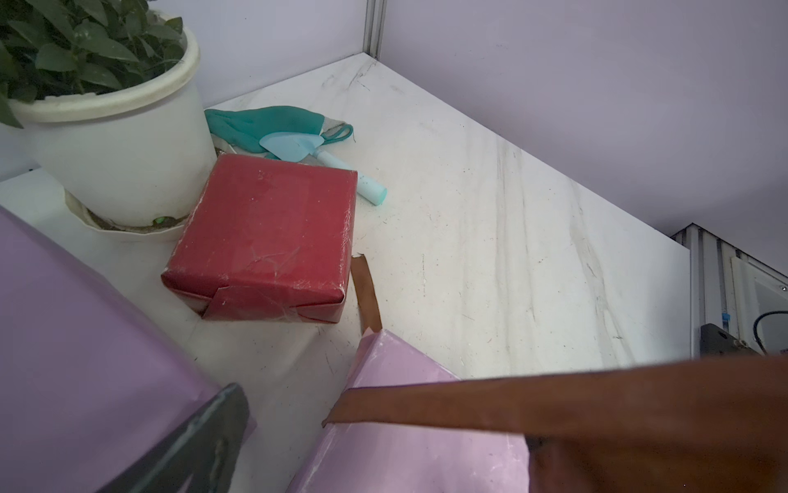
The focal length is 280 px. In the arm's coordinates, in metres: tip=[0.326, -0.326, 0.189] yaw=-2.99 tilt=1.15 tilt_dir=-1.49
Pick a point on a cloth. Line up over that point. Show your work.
Cloth: at (242, 127)
Spot straight below the gripper: (354, 447)
Gap right in the image ≈ -0.185 m
Gap up in the image ≈ 0.338 m
Image right, in the arm's axes = (cos(yaw), sin(yaw)) = (cos(-2.99), sin(-2.99)) = (-0.989, -0.151)
Image up, in the arm's axes = (-sin(yaw), cos(yaw)) = (0.151, -0.989)
Move = gap right × image right + gap up × image up = -0.185 × (-0.989, -0.151) + 0.338 × (0.151, -0.989) = (0.234, -0.306) m
New position = tip + move = (0.326, -0.326) + (0.234, -0.306) = (0.560, -0.632) m
Distance to move = √(0.234² + (-0.306)²) = 0.385 m
Already lined up (within 0.02 m)? 0.385 ≥ 0.02, so no
